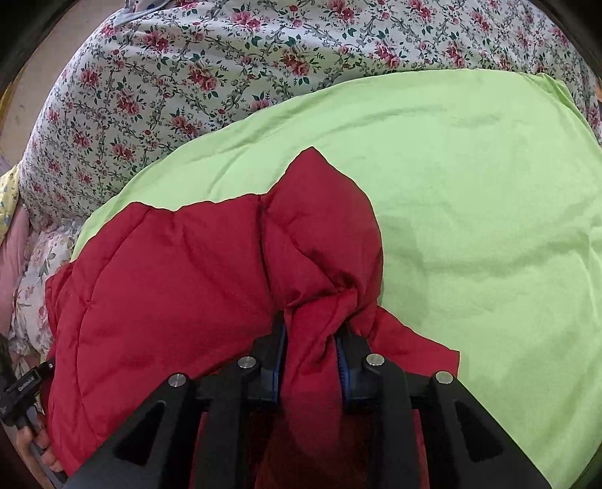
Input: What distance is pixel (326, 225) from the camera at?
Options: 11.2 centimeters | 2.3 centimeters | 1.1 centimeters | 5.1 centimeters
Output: 11.2 centimeters
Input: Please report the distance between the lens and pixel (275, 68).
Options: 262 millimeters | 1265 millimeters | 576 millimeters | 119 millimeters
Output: 262 millimeters
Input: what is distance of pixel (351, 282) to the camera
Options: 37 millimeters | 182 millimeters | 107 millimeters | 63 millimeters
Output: 107 millimeters
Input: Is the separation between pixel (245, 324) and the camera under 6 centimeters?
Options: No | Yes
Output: No
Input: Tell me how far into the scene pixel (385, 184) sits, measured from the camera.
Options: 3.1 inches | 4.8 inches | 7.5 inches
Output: 7.5 inches
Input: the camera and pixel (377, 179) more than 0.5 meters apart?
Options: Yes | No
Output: No
